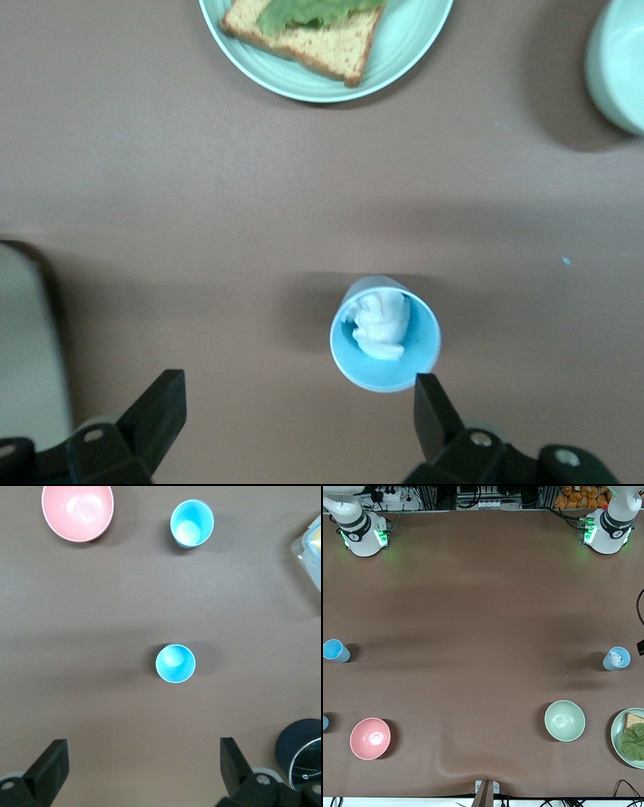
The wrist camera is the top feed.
Right now, the greyer cup located at (387, 335) is 16 cm from the gripper tips.
